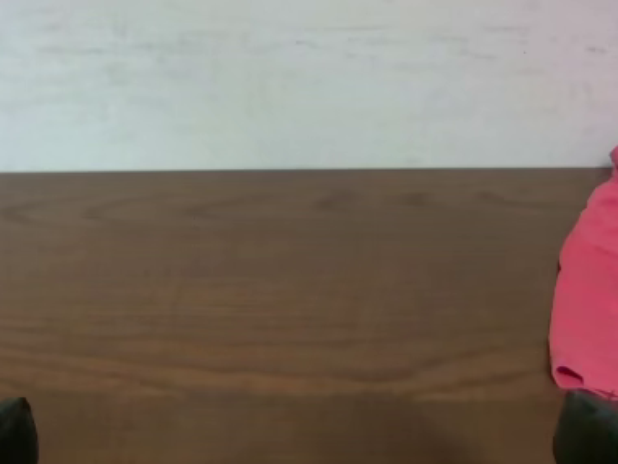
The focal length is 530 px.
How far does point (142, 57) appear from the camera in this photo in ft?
1.78

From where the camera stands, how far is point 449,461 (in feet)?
0.90

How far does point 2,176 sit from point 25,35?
16.6cm

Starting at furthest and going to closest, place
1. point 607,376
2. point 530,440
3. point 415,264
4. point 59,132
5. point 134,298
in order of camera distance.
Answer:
point 59,132 > point 415,264 > point 134,298 > point 607,376 > point 530,440

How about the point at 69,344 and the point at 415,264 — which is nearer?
the point at 69,344

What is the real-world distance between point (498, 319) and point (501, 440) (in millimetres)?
106

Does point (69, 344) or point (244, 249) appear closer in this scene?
point (69, 344)

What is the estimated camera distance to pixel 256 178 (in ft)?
1.91

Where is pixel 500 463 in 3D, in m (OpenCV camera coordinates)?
(0.099, 0.120, 0.272)

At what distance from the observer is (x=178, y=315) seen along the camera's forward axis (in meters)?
0.38

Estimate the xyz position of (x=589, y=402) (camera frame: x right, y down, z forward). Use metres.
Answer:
(0.046, 0.028, 0.088)

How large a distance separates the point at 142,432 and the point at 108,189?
342 millimetres

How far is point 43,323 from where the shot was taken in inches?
14.64

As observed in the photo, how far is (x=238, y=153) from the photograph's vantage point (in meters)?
0.59

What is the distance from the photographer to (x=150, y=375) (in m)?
0.33

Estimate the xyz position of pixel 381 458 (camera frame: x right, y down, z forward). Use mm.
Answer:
(38, 119, 275)

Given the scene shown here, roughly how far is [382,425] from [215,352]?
4.69 inches

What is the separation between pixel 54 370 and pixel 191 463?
12.2 centimetres

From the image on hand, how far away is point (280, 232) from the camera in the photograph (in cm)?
47.9

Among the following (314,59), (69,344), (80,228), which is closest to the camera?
(69,344)

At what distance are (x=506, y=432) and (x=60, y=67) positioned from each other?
1.765ft

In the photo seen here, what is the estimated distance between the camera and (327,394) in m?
0.31

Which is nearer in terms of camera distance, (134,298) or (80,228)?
(134,298)
